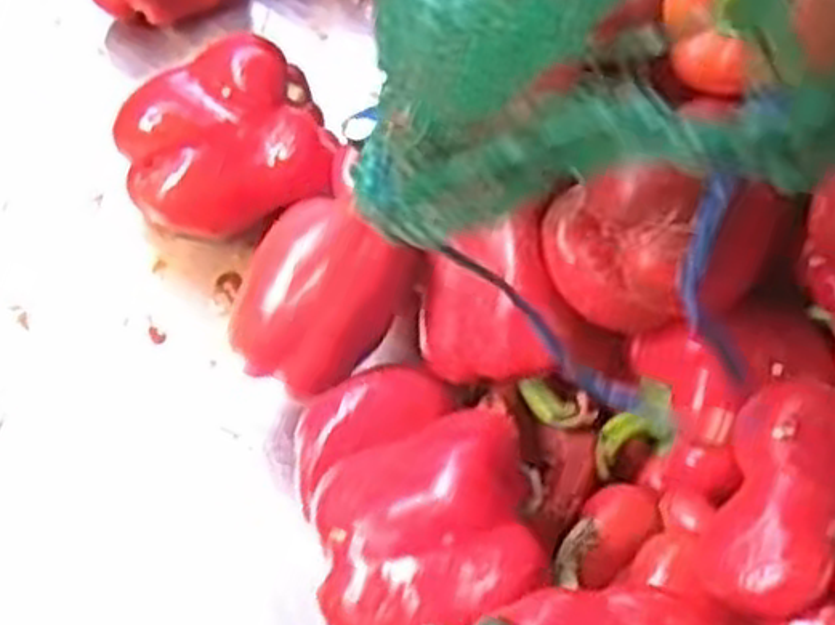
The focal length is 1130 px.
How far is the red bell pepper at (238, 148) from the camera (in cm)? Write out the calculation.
Endpoints: (128, 192), (314, 104)
True size: about 11.0 cm
Size in pixels = sqrt((314 - 128)^2 + (192 - 104)^2) = 206 px
Depth = focal length * true size / size in pixels = 1130 * 11.0 / 206 = 60.3 cm
